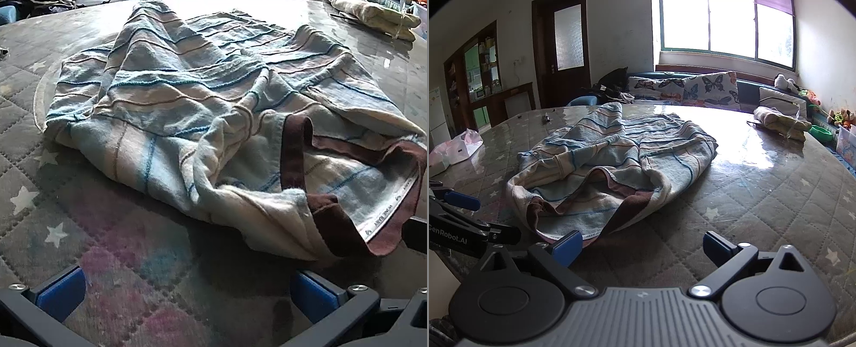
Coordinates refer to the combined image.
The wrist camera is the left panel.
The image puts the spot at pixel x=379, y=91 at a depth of 27.5cm.
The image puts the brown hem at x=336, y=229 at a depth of 14.8cm.
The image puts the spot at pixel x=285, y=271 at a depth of 17.0cm.
